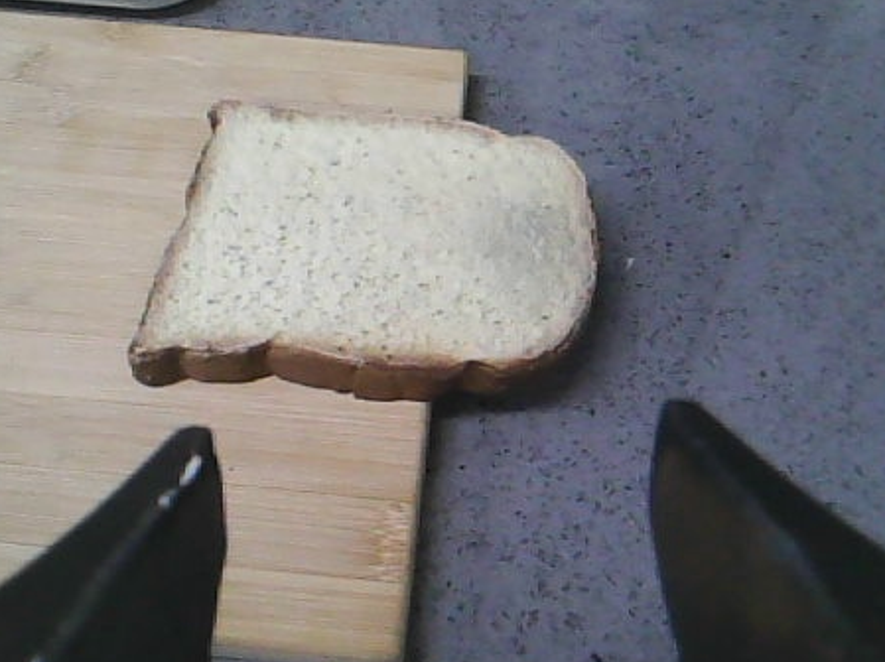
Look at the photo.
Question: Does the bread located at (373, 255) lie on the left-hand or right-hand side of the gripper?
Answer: Left

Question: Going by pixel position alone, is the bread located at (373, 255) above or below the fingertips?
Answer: Above

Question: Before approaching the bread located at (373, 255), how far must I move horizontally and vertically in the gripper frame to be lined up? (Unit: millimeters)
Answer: Left: 21 millimeters and down: 48 millimeters

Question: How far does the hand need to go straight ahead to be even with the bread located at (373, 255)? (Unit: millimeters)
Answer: 188 millimeters

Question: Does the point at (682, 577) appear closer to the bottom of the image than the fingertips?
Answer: Yes

